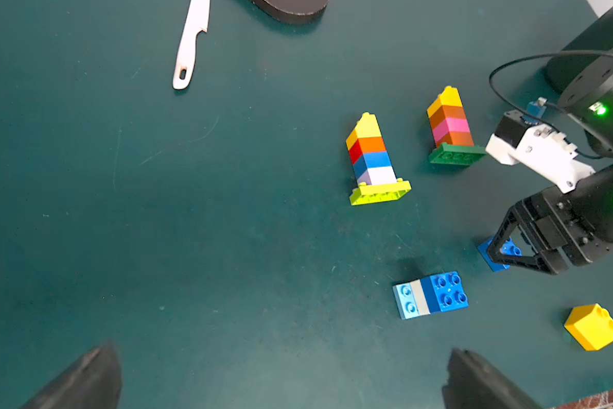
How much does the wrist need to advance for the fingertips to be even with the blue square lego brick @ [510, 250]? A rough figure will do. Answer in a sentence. The blue square lego brick @ [510, 250] is 10 inches ahead.
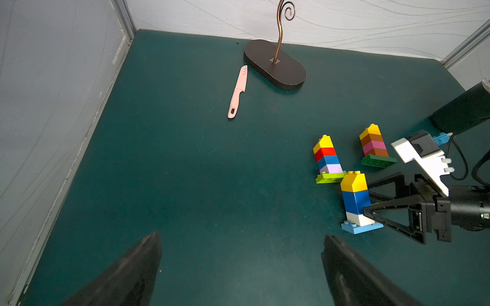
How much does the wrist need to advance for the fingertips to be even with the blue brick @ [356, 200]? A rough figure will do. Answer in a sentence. The blue brick @ [356, 200] is 7 inches ahead.
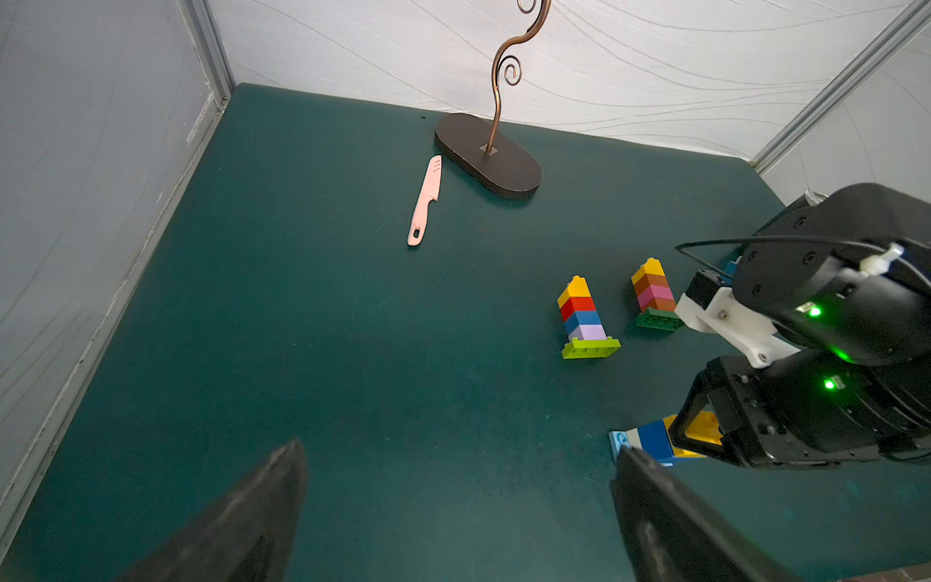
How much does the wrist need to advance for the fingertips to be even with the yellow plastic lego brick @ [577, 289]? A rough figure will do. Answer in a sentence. The yellow plastic lego brick @ [577, 289] is 12 inches ahead.
